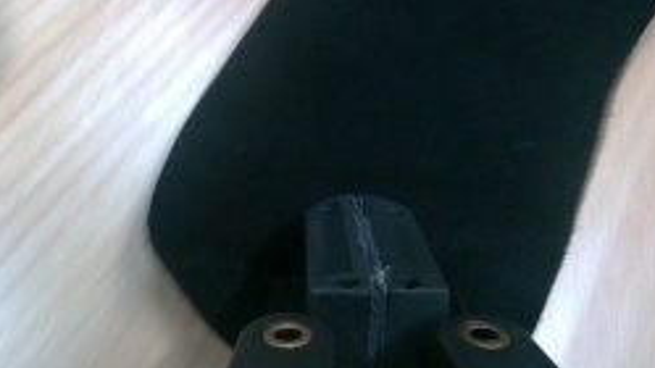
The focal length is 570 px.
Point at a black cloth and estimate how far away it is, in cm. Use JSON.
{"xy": [409, 88], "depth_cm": 11.8}
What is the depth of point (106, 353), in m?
0.100
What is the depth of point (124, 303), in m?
0.104
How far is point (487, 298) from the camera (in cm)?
10.0
